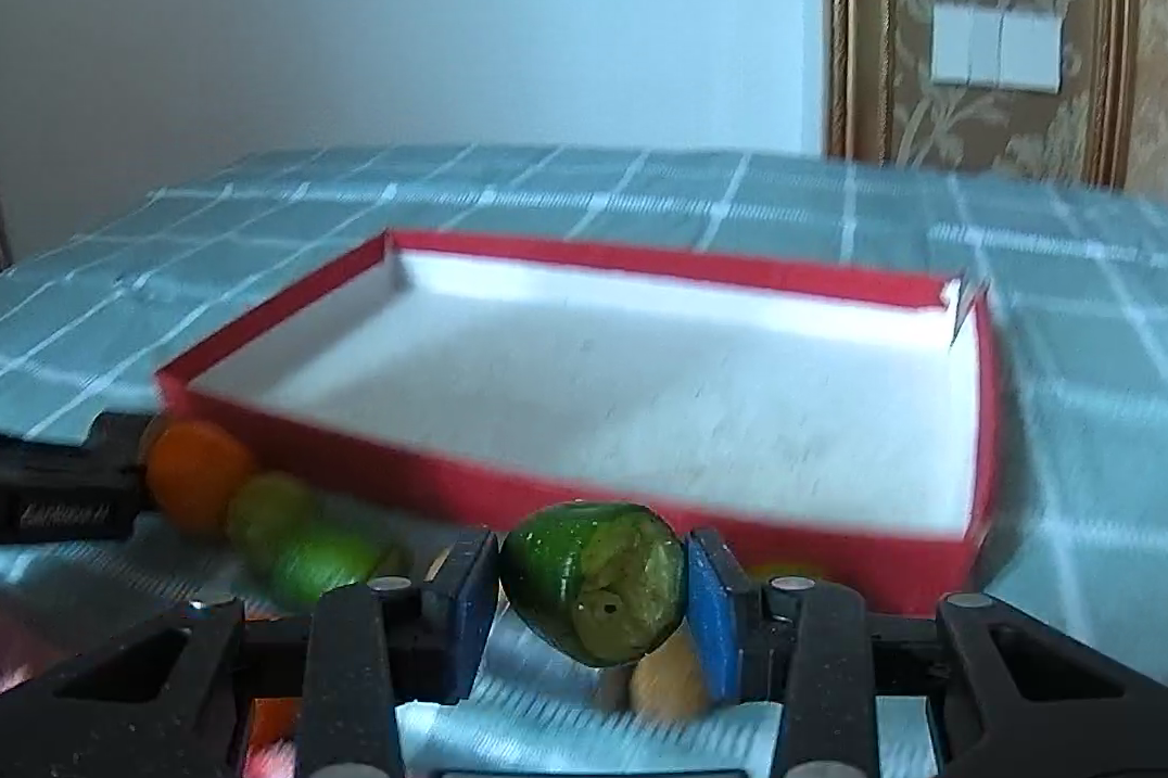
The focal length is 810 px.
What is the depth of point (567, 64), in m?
0.961
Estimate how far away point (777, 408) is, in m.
0.331
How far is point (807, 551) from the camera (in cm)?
21.5
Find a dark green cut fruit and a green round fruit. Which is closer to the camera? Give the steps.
Dark green cut fruit: pixel (594, 576), depth ≈ 12.7 cm
Green round fruit: pixel (274, 508), depth ≈ 23.7 cm
Compare the depths: 12.7 < 23.7
Closer: dark green cut fruit
